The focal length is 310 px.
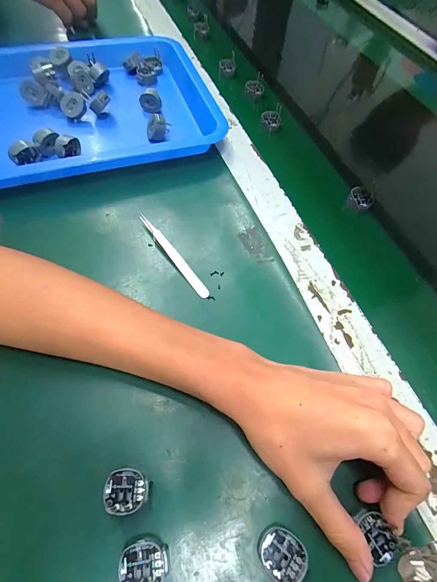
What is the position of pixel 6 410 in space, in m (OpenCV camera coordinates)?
(-0.156, 0.088, 0.231)

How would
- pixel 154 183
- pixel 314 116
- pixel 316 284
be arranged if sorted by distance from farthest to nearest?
pixel 314 116 → pixel 154 183 → pixel 316 284

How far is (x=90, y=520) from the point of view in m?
0.20

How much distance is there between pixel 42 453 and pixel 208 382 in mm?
129

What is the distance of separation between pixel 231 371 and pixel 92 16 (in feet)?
2.26

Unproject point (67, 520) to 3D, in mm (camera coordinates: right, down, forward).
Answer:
(-96, 147, 201)

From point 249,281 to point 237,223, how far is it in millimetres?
69

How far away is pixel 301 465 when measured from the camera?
0.19 m

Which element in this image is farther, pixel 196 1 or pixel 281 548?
pixel 196 1

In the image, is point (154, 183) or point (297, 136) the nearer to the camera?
point (154, 183)

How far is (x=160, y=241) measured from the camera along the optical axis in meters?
0.31

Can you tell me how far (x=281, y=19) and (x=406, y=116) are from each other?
523mm

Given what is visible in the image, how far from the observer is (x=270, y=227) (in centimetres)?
32.8

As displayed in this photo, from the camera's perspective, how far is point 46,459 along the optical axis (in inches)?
8.53

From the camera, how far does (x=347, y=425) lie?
181mm

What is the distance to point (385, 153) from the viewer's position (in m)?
1.20

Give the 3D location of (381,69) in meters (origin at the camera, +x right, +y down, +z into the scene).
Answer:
(0.516, -0.703, 0.995)

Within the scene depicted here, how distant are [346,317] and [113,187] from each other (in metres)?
0.28

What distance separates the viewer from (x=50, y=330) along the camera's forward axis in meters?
0.21

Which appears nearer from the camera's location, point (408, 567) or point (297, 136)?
point (408, 567)

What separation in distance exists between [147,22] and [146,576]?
751 millimetres

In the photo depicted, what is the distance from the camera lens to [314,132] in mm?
720

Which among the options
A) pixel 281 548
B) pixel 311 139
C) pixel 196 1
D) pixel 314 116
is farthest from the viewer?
pixel 314 116
